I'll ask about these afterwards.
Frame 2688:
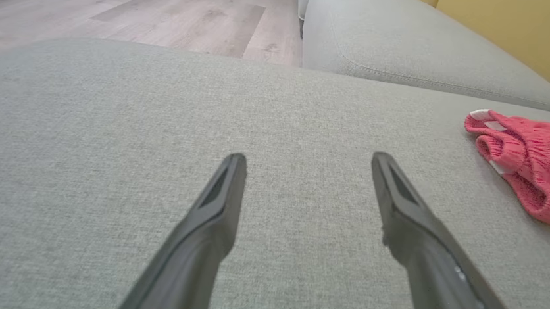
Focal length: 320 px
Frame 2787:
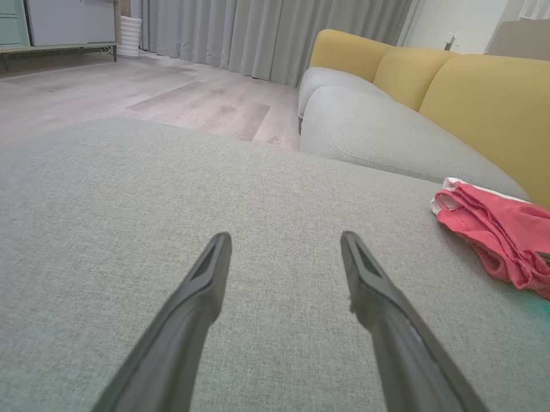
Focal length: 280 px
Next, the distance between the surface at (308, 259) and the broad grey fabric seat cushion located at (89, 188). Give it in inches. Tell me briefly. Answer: roughly 8.3 inches
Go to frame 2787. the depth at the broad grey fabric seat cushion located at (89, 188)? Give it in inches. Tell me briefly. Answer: Its depth is about 10.3 inches.
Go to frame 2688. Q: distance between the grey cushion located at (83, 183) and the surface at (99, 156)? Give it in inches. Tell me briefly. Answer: About 1.0 inches.
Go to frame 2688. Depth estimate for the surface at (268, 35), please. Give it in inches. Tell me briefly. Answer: The depth is 70.0 inches.
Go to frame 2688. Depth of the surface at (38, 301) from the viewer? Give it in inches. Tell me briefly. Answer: It's 6.1 inches away.
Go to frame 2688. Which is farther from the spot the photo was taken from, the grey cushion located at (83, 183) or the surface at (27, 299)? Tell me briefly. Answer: The grey cushion located at (83, 183) lies farther out.
